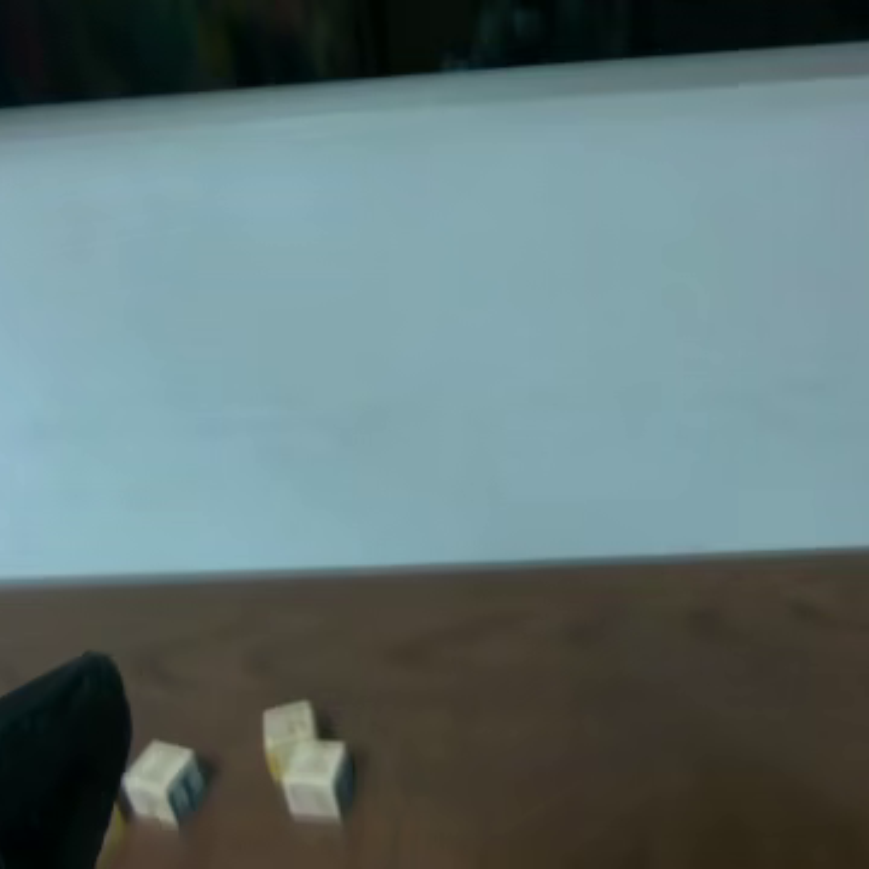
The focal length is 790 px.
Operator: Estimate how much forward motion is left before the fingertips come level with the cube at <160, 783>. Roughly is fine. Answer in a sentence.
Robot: Measured along the approach axis, the fingertips are short of the cube at <160, 783> by 25 centimeters.
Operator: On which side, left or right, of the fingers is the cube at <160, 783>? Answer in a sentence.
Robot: The lateral correction needed for the cube at <160, 783> is to the left.
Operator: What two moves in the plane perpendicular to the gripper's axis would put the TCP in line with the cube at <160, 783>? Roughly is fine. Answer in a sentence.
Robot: The sideways and vertical offset from the gripper's axis to the cube at <160, 783> is 20 centimeters to the left and 30 centimeters down.
